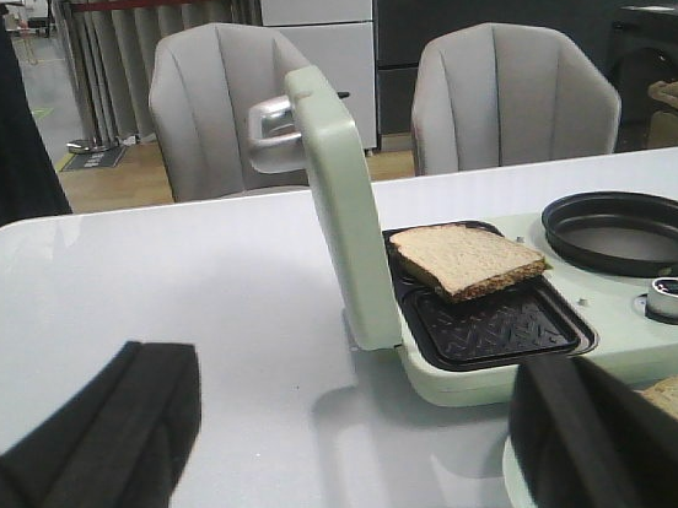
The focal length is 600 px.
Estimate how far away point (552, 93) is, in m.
1.405
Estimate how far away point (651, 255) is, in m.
0.577
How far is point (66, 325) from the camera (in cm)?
62.2
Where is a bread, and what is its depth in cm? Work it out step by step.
Position in the image: (466, 263)
Endpoints: (404, 268), (539, 253)
Apparent size = √((539 - 404)² + (268 - 253)²) = 136 px
Actual size ≈ 12.3 cm
Distance from the camera = focal length × actual size / apparent size = 600 × 12.3 / 136 = 54.3 cm
